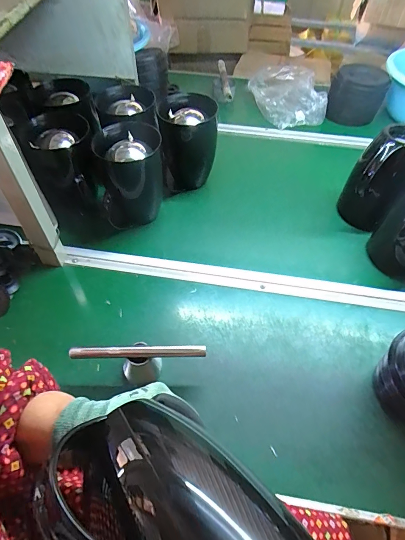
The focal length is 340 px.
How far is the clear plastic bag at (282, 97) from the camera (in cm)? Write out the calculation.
Opposite edges: (250, 92), (327, 92)
True size ≈ 24.1 cm
Apparent size = 327 - 250 = 77 px
Depth = focal length * true size / apparent size = 340 * 24.1 / 77 = 106.4 cm
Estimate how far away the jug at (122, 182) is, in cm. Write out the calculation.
Opposite edges: (122, 121), (139, 225)
True size ≈ 21.7 cm
Apparent size = sqrt((139 - 122)^2 + (225 - 121)^2) = 105 px
Depth = focal length * true size / apparent size = 340 * 21.7 / 105 = 70.3 cm
